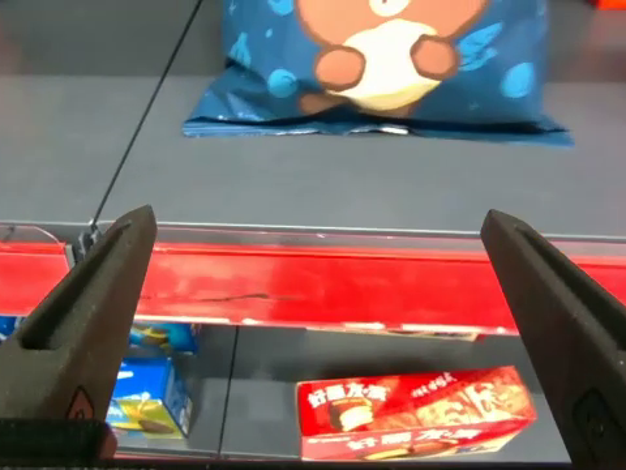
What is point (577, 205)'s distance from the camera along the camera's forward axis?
8.41 inches

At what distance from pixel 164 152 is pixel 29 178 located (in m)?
0.072

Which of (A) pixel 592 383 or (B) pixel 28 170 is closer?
(A) pixel 592 383

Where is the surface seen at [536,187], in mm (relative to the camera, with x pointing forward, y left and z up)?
(220, -113, 24)

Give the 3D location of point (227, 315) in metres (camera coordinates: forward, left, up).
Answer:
(0.219, 0.044, -0.041)

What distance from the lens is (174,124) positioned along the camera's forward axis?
0.246 m

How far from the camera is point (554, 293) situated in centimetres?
9.2

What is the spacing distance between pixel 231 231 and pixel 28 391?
139 mm

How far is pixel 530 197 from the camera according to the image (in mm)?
216

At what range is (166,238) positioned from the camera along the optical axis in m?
0.203

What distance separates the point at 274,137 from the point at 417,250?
0.102 metres

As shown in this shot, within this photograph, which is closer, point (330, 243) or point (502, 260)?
point (502, 260)

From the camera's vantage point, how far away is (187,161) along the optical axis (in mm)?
229

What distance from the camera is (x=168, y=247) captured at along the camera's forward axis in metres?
0.204

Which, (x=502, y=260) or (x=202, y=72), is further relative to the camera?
(x=202, y=72)

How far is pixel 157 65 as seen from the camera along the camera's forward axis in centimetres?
27.9

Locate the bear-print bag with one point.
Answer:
(386, 58)

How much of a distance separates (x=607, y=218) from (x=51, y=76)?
0.332 meters
